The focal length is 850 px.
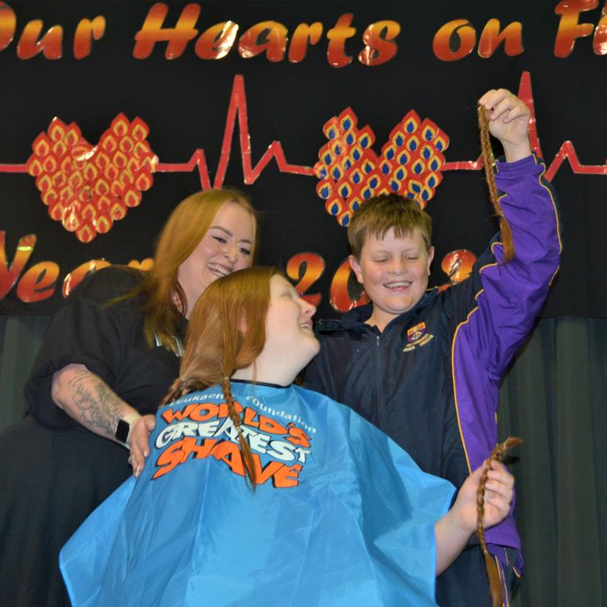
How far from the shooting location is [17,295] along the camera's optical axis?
3.08 m

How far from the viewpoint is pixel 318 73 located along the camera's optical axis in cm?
310

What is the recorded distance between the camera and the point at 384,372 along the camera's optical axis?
2080 millimetres

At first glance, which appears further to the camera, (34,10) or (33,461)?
(34,10)

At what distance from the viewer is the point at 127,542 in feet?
5.41

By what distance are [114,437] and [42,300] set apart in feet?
4.36

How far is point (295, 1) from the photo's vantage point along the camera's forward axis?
315 centimetres

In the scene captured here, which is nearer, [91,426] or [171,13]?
[91,426]

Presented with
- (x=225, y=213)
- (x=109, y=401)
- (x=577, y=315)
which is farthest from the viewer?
(x=577, y=315)

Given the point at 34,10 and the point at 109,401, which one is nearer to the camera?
the point at 109,401

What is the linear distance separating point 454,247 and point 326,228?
0.45 m

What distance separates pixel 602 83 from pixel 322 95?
976mm

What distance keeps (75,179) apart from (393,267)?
1.53 meters

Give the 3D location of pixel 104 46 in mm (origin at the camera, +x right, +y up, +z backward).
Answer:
(-747, 967, -3209)

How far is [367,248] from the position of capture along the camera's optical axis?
225cm

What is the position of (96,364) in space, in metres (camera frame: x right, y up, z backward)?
(-0.49, -0.14, -2.00)

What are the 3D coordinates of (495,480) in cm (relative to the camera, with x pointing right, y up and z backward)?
(35, -32, -155)

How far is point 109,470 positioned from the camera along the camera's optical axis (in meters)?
2.06

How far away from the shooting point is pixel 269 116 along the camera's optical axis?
122 inches

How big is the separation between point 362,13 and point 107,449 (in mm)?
1886

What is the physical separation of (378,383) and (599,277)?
1.15 meters

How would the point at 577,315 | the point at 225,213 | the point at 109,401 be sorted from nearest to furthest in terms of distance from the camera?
the point at 109,401, the point at 225,213, the point at 577,315

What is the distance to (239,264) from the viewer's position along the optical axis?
7.75 ft
